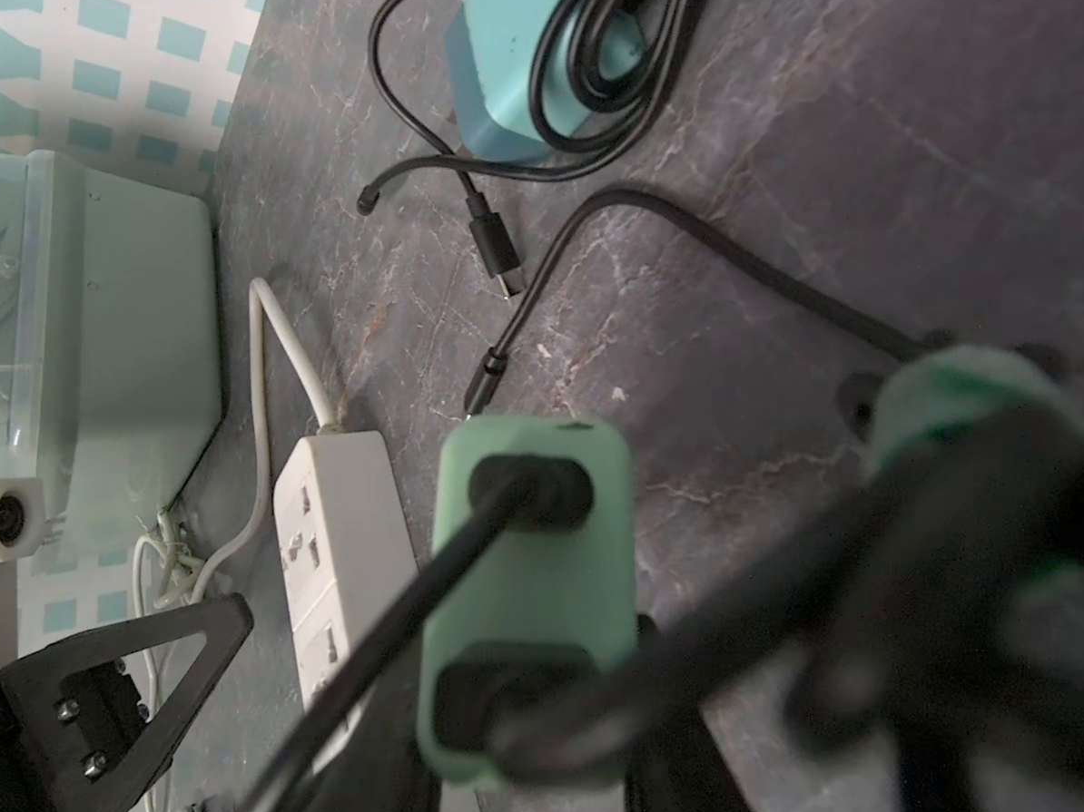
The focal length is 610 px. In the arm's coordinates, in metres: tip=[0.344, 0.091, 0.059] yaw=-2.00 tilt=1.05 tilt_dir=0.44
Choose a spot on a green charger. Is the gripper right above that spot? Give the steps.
Green charger: at (497, 628)
Where the gripper would land: (722, 619)
Error right in the picture ~ 0.013 m, ignoring height (the point only appears left of the landing spot because of the viewpoint)
Error up in the picture ~ 0.013 m
Picture right, in the arm's axes = (cos(yaw), sin(yaw)) = (cos(-2.00), sin(-2.00)) = (-0.416, -0.909)
Picture up, in the arm's axes = (-sin(yaw), cos(yaw)) = (0.909, -0.416)
Move = error right * picture right + error up * picture up = 0.013 * (-0.416, -0.909) + 0.013 * (0.909, -0.416) = (0.006, -0.017) m
New position = tip + move = (0.344, 0.091) + (0.006, -0.017) = (0.350, 0.074) m
Distance to move = sqrt(0.006**2 + (-0.017)**2) = 0.018 m
Lined up (within 0.02 m)? 0.018 < 0.02, so yes
